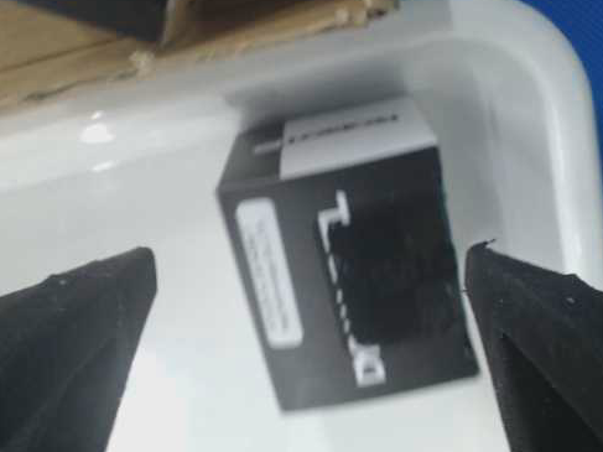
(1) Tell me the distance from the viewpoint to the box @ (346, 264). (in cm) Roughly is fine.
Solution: Around 18 cm.
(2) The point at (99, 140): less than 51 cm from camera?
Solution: yes
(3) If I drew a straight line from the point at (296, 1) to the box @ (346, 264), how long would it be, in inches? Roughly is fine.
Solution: They're about 3 in apart.
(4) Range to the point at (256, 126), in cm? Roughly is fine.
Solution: That's 22 cm.
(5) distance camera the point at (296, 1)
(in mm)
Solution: That's 199 mm.
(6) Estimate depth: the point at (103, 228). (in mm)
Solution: About 235 mm from the camera.
